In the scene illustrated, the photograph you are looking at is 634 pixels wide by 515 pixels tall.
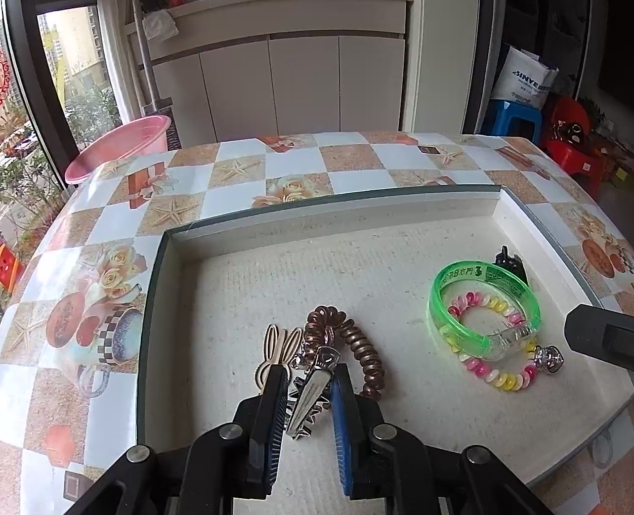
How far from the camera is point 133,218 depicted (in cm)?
26.6

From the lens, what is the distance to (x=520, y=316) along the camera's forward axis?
0.167m

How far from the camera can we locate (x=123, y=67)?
3.020ft

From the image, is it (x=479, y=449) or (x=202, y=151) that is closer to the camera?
(x=479, y=449)

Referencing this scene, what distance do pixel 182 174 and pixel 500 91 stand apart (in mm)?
1497

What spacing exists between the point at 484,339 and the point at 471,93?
4.554 feet

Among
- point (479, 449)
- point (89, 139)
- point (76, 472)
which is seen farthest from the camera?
point (89, 139)

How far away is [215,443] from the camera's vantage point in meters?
0.067

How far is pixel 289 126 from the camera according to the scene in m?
1.332

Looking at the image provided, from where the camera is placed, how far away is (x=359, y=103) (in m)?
1.265

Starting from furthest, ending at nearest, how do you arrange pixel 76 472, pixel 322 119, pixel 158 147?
1. pixel 322 119
2. pixel 158 147
3. pixel 76 472

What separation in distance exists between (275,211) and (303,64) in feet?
3.921

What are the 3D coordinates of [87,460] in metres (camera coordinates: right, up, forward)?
(-0.137, -0.115, 0.111)

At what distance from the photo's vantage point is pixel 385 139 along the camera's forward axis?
37.2cm

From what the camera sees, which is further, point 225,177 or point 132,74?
point 132,74

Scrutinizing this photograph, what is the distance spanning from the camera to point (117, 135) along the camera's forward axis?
2.856 ft

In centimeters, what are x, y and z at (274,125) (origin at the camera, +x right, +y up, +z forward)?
(-18.9, 61.8, 131.7)

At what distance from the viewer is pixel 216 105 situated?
1.190m

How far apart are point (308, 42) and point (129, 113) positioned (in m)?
0.826

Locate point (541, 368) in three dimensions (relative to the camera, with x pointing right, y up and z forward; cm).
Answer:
(14.0, -6.3, 14.2)

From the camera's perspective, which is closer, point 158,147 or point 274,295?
point 274,295

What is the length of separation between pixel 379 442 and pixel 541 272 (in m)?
0.217

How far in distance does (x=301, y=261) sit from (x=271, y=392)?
0.129m
